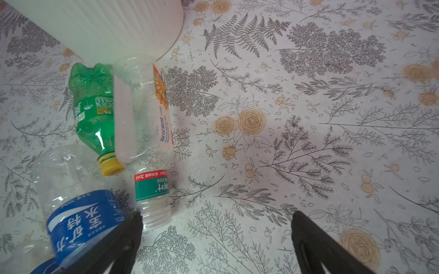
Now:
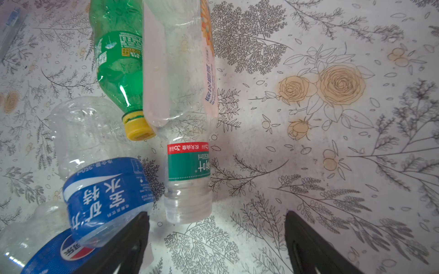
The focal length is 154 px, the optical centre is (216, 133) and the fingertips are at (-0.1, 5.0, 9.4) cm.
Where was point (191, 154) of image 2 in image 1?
[152, 179]
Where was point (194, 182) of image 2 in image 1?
[155, 199]
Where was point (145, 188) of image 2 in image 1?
[118, 212]
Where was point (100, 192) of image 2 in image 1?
[82, 218]
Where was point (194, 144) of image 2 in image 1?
[154, 172]
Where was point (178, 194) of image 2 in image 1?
[143, 210]
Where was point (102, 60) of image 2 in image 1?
[81, 118]
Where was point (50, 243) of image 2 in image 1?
out of view
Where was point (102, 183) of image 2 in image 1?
[82, 212]
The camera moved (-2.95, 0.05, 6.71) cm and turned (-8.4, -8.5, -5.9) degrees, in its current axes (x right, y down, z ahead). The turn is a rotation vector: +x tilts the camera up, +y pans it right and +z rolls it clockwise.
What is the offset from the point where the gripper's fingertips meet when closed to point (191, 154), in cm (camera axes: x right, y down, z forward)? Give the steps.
Same point in image 1: (152, 179)
Lens distortion: small
Without the rotation = (152, 179) rotated by (8.4, 8.5, 5.9) degrees = (176, 149)
Parallax in x = 176 - 191 = -15 px
Pixels from centre = 176 - 216 = -40 px
Depth = (focal length × move right - pixels from centre × move ahead) / parallax = (154 × (-2.95) - (-40) × 6.71) / (-15) = (-454.3 - (-268.4)) / (-15) = -185.9 / (-15) = 12.4 cm
Right of the camera = (x - centre x) × depth / focal length = (191 - 216) × 12.4 / 154 = -2.0 cm
Down from the camera = (y - centre y) × depth / focal length = (154 - 133) × 12.4 / 154 = 1.7 cm
From the fingertips = (right, down, depth) - fingertips = (-2.0, 1.7, 12.4) - (-0.1, 5.0, 9.4) = (-1.9, -3.3, 3.0) cm
If I closed now, would that point be between the fingertips? no
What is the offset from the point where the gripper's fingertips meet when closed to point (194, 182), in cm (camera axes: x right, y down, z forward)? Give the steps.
Same point in image 1: (155, 199)
Lens distortion: small
Without the rotation = (155, 199) rotated by (8.4, 8.5, 5.9) degrees = (178, 167)
Parallax in x = 178 - 194 = -16 px
Pixels from centre = 178 - 216 = -38 px
Depth = (focal length × move right - pixels from centre × move ahead) / parallax = (154 × (-2.95) - (-38) × 6.71) / (-16) = (-454.3 - (-254.98)) / (-16) = -199.32 / (-16) = 12.5 cm
Right of the camera ≈ -1.8 cm
Down from the camera ≈ 3.7 cm
From the fingertips = (right, down, depth) - fingertips = (-1.8, 3.7, 12.5) - (-0.1, 5.0, 9.4) = (-1.7, -1.3, 3.1) cm
If I closed now, would that point be between the fingertips? no
